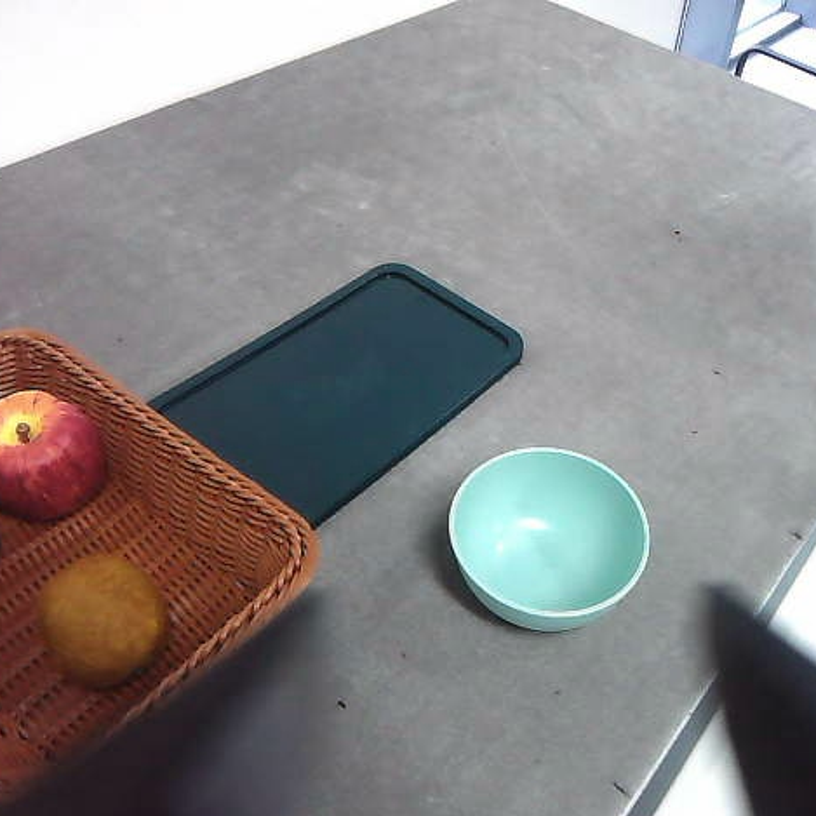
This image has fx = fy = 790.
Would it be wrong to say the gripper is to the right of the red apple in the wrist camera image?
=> no
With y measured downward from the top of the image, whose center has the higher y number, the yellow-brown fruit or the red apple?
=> the yellow-brown fruit
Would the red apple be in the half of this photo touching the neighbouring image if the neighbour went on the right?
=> no
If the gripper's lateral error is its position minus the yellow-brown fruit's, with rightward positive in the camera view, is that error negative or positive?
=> positive
